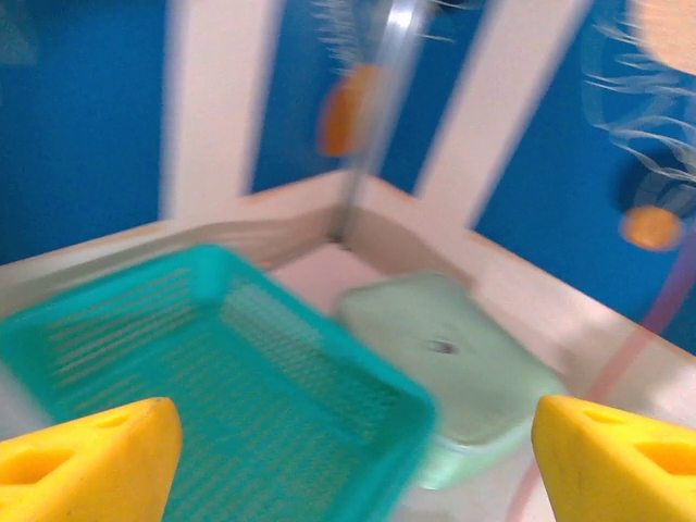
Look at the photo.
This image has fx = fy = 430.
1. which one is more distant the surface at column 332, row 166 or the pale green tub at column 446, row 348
surface at column 332, row 166
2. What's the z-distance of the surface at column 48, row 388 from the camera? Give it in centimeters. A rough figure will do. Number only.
41
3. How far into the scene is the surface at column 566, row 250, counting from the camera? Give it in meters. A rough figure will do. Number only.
0.67
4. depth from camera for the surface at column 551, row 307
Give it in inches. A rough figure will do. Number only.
28
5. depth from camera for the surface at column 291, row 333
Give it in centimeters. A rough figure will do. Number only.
50
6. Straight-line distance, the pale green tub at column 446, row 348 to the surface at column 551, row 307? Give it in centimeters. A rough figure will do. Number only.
27
